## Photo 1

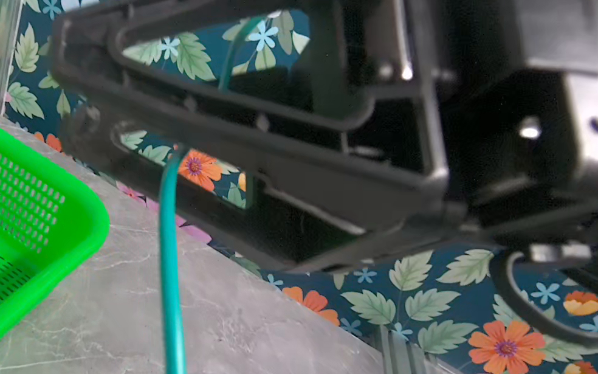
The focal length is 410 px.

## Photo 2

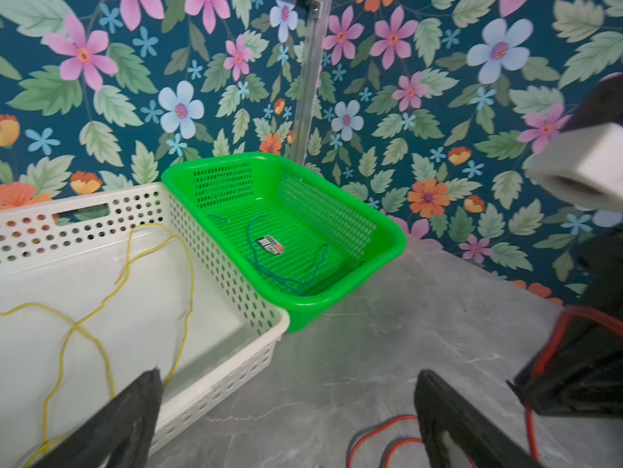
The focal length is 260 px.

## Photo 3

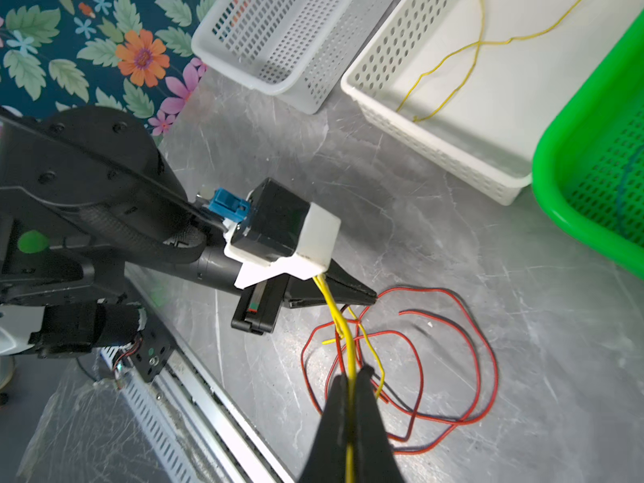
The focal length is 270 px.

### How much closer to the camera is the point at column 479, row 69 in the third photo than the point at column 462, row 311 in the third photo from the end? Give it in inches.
12.0 inches

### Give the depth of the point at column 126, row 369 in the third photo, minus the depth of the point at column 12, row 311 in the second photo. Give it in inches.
7.7 inches

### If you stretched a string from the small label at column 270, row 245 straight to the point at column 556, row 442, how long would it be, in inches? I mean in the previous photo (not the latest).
around 17.2 inches

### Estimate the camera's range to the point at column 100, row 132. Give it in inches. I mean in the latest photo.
around 6.3 inches

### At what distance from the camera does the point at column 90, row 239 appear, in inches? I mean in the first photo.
around 12.6 inches

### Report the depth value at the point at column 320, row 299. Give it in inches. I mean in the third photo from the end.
around 26.5 inches

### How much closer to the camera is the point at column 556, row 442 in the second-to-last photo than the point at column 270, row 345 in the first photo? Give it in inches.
7.6 inches

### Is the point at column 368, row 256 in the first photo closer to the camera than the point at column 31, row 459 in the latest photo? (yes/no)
yes

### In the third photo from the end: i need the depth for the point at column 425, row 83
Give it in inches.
around 3.7 inches

